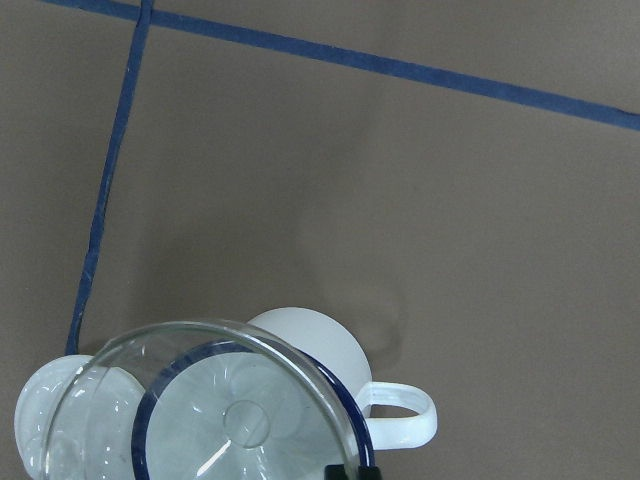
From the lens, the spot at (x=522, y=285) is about 28cm away.
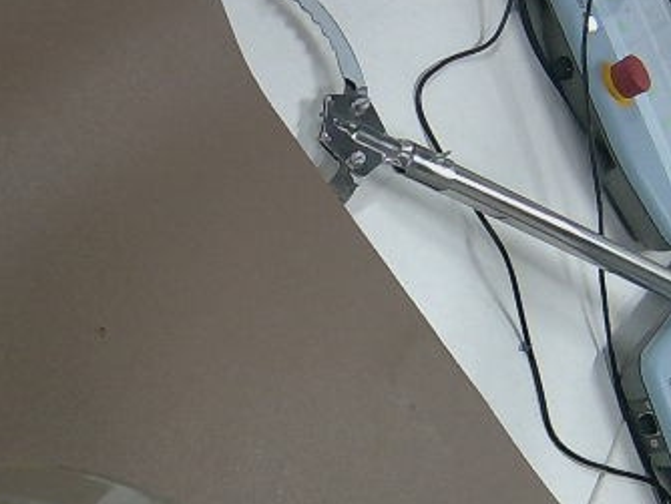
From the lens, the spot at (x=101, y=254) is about 26cm away.
